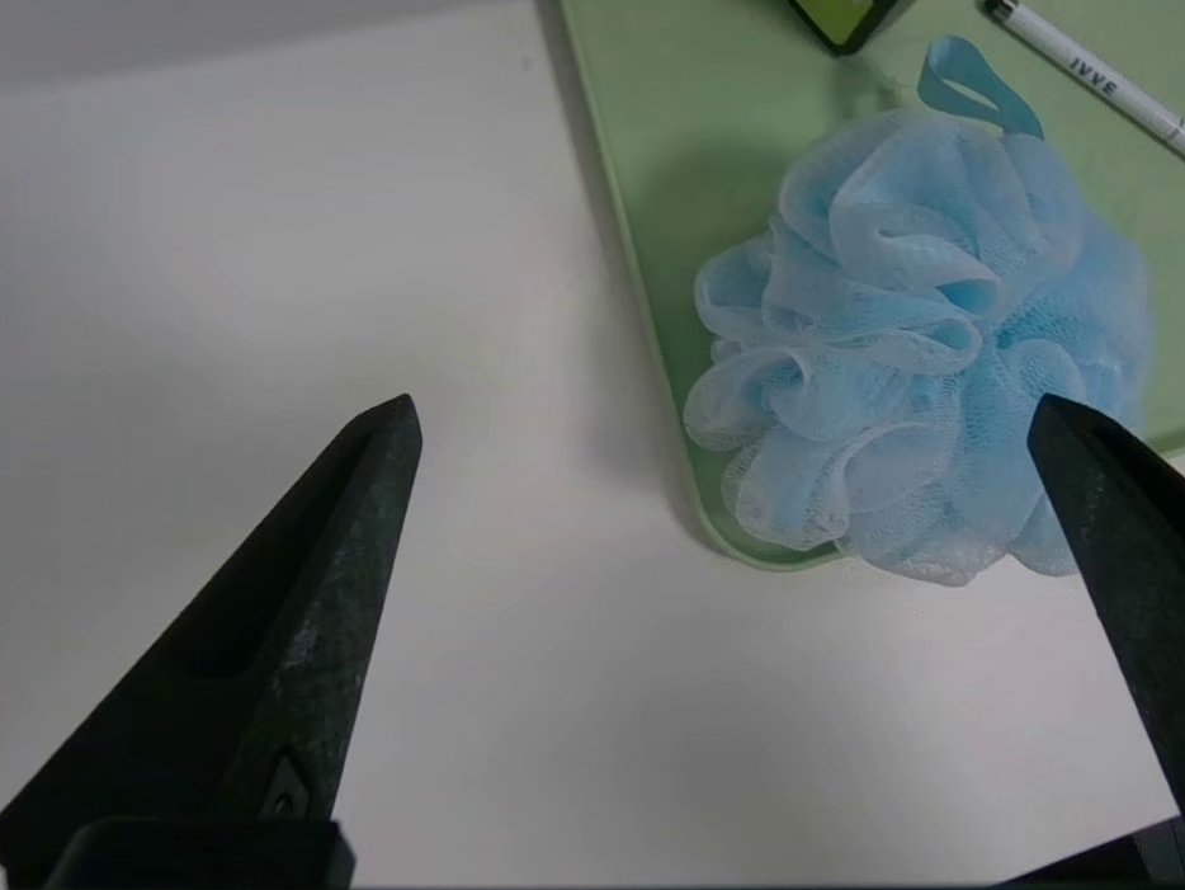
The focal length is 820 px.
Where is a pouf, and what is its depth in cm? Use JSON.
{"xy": [915, 332], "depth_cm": 20.3}
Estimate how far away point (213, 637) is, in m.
0.08
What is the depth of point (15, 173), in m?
0.27
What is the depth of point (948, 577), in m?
0.23
